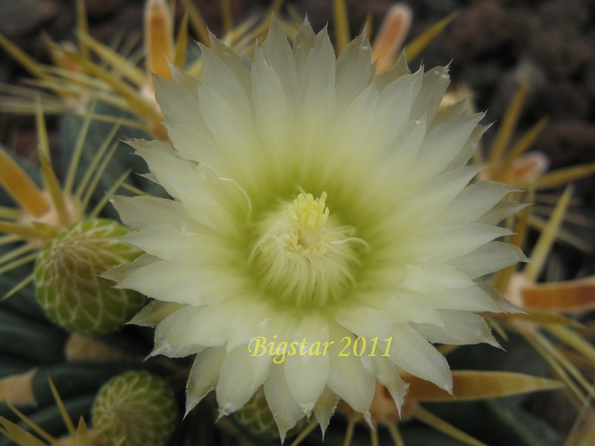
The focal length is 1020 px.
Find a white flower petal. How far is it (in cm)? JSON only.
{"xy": [182, 282], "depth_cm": 10.0}
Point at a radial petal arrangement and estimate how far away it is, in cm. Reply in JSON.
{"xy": [313, 227], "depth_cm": 11.2}
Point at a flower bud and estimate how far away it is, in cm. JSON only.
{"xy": [82, 278], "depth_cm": 11.1}
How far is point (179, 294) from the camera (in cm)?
9.9
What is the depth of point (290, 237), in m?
0.114
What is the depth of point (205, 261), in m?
0.105
